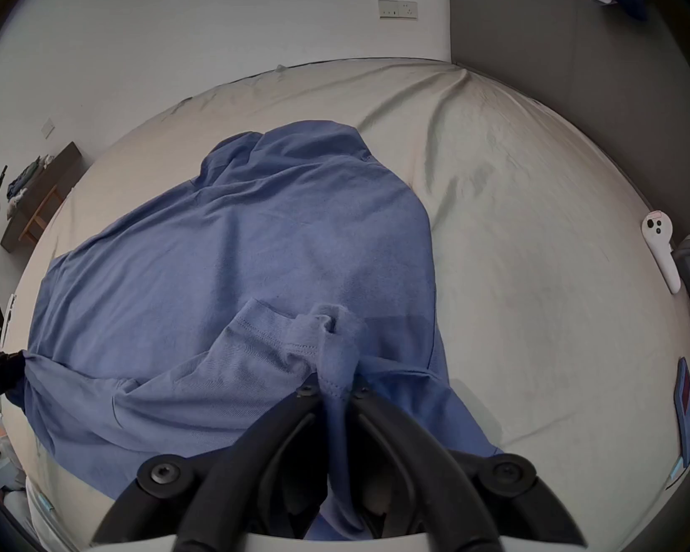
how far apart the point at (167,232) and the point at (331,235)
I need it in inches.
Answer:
~7.1 inches
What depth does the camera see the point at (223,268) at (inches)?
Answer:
~6.5 inches
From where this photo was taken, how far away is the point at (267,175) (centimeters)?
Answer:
~22.1 centimeters
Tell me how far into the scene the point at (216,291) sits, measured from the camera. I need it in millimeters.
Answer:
~153 millimeters
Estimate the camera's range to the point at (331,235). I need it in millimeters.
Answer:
~171 millimeters
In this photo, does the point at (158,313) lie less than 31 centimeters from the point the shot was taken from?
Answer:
Yep
